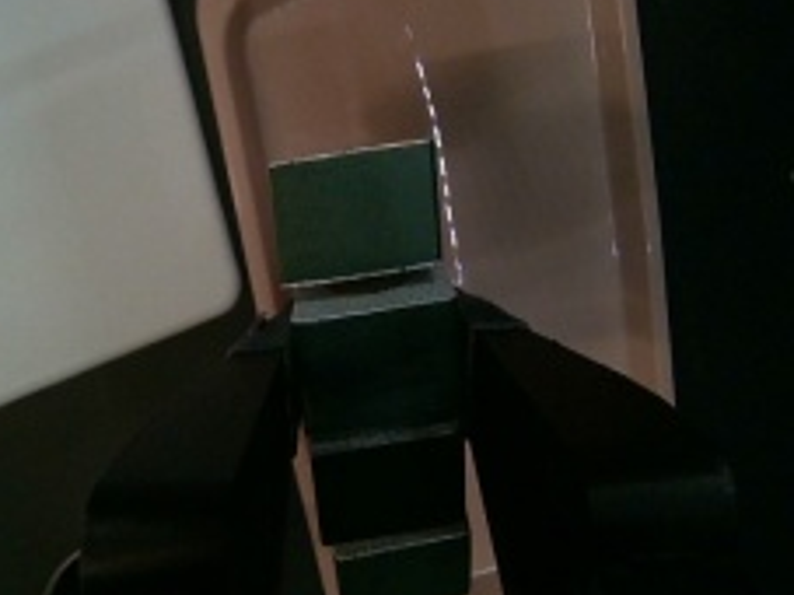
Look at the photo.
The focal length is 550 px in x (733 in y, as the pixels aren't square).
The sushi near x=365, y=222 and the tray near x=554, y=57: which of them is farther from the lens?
The tray.

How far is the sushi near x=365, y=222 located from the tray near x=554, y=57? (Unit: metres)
Roughly 0.123 m.

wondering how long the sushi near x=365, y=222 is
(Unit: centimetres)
Roughly 3.3 cm.

